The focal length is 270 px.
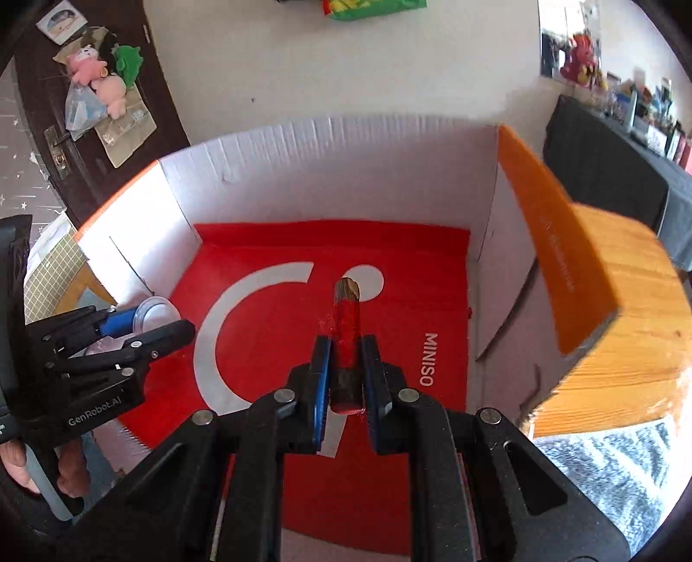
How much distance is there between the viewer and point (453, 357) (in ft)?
0.469

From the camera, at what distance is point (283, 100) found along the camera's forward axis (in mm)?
985

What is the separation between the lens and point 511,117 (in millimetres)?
765

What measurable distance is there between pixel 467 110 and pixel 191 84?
4.365 feet

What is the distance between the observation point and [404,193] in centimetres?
16.0

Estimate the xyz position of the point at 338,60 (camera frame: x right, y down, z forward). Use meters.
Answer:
(-0.018, -0.842, 0.796)

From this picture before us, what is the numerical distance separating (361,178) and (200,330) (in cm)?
16.5

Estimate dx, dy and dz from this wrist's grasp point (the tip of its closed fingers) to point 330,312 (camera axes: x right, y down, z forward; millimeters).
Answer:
(-10, -11, 52)

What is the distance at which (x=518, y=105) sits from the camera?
0.713 m

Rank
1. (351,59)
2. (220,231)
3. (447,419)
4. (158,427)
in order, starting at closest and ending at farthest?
(447,419) → (158,427) → (220,231) → (351,59)

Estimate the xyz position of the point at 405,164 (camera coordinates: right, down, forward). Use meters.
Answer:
(0.037, -0.066, 0.145)

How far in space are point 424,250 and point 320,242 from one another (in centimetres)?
8.2

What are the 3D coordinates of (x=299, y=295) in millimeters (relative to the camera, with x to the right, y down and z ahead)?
(-33, 14, 196)

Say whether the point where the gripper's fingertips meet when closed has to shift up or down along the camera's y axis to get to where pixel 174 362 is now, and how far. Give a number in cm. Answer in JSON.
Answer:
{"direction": "down", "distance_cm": 3.1}

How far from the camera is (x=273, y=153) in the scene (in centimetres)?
16.9

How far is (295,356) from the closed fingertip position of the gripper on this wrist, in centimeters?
4.9

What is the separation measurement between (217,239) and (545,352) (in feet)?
0.876

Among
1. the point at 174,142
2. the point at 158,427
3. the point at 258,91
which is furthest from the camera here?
the point at 174,142

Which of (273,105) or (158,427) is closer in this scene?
(158,427)

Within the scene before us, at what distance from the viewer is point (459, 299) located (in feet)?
0.549

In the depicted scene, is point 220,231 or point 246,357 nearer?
point 246,357

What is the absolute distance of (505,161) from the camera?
10.9 cm

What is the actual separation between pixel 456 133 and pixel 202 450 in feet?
0.558

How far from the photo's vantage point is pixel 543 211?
70 millimetres

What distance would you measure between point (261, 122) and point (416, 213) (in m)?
1.245

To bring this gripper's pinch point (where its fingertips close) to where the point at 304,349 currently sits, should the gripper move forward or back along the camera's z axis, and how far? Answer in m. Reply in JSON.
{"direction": "forward", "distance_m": 0.037}

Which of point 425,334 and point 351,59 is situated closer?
point 425,334
